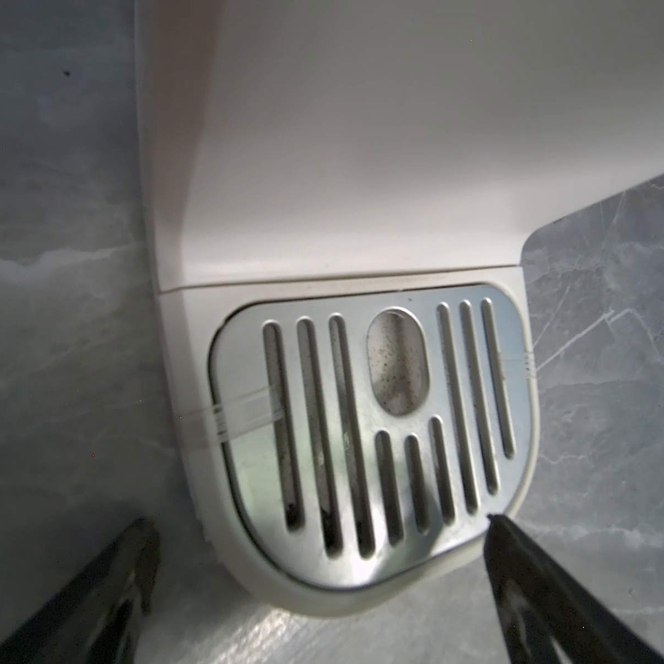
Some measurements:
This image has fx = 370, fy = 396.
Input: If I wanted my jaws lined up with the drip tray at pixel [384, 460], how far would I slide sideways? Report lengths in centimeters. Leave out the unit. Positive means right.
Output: +1.7
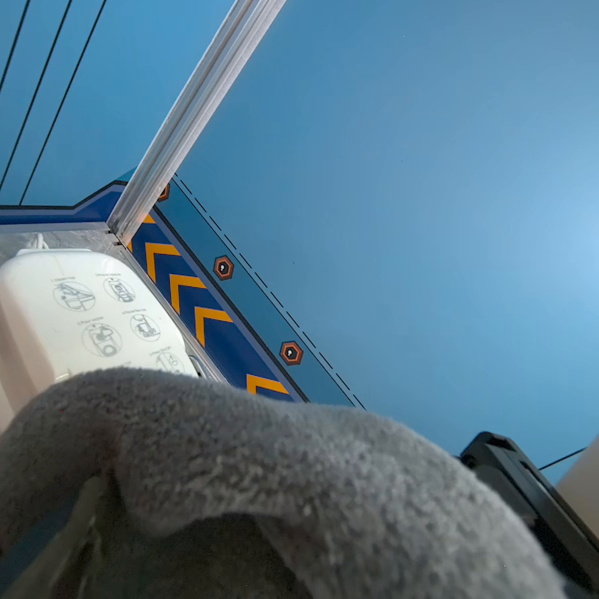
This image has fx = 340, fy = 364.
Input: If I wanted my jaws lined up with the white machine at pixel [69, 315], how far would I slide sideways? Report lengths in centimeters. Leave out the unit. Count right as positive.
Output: -12.3
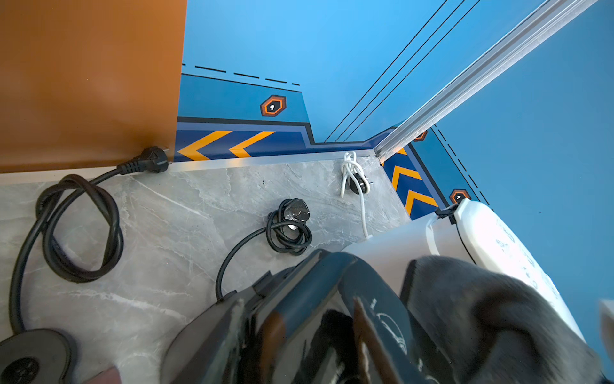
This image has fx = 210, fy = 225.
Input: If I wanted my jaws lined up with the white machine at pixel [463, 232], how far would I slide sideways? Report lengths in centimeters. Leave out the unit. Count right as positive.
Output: +17.7
